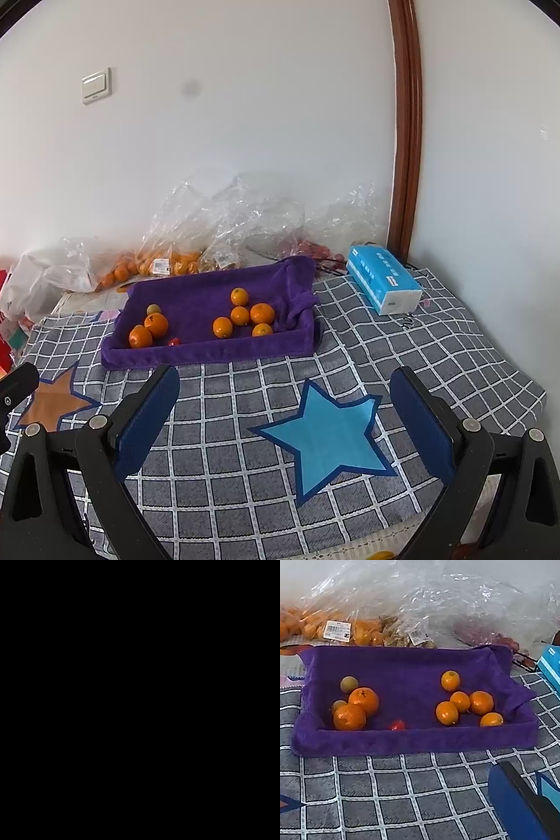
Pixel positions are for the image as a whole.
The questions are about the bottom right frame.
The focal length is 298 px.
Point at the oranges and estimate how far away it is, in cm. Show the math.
Pixel: (364, 702)
Endpoints: (352, 691), (378, 708)
Span in pixels = sqrt((378 - 352)^2 + (708 - 691)^2) = 31 px
Actual span ≈ 4.2 cm
Depth = focal length * actual span / span in pixels = 298 * 4.2 / 31 = 40.4 cm
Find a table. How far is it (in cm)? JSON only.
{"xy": [381, 830], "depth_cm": 28.2}
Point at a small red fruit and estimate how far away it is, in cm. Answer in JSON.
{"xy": [397, 724], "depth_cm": 38.8}
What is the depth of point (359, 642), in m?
0.574
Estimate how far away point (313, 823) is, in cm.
28.0
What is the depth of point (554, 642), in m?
0.778
